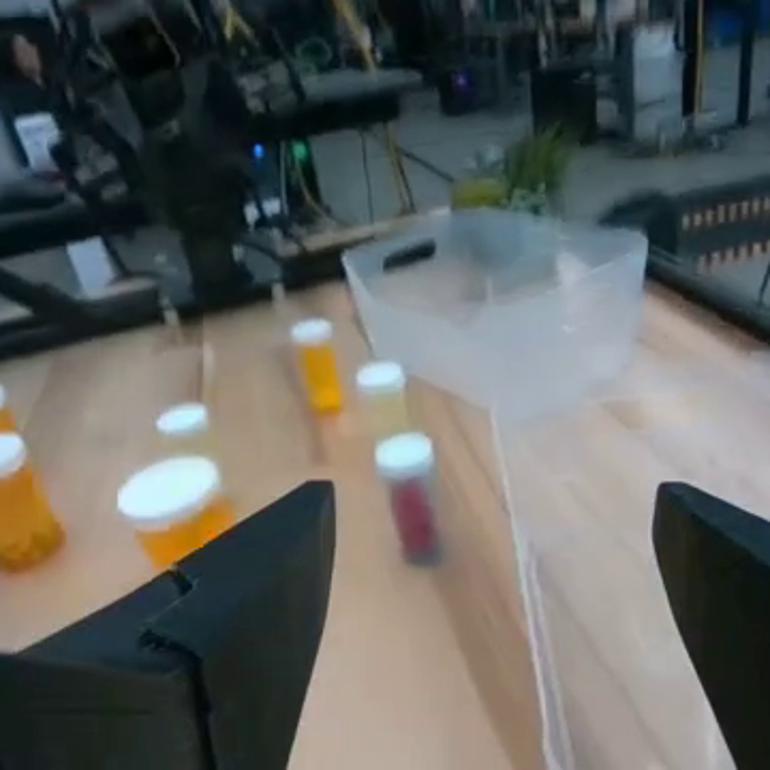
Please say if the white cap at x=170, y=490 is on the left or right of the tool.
left
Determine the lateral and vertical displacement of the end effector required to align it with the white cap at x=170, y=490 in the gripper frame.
131 mm to the left, then 95 mm down
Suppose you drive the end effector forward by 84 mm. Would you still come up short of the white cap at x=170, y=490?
yes
